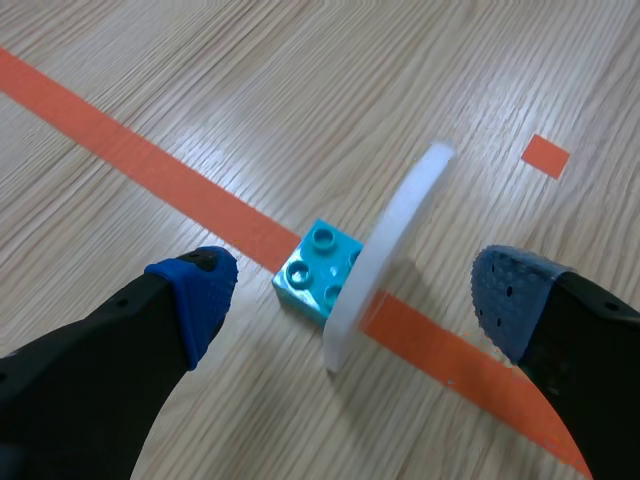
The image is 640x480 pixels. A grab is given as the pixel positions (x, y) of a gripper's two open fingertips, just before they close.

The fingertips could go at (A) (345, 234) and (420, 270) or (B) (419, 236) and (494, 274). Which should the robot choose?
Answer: A

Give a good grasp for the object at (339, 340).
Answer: [[333, 238], [420, 287]]

